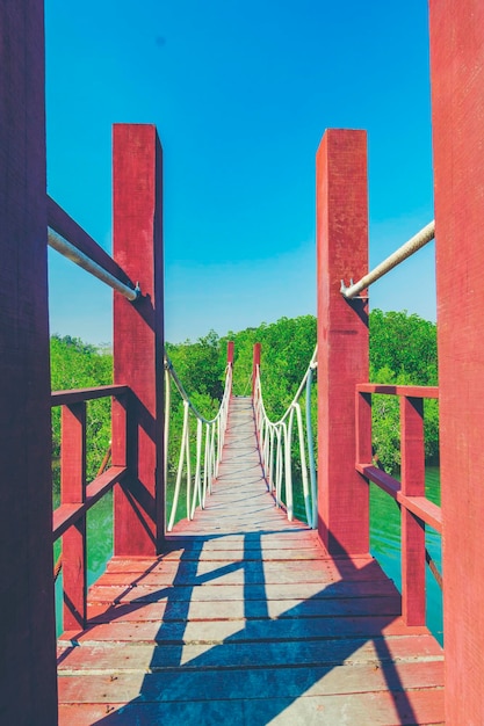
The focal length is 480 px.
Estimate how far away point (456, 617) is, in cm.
160.5
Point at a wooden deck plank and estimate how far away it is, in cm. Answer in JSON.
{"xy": [246, 629], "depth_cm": 216.2}
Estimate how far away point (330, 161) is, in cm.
273.4
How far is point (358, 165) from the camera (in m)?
2.756
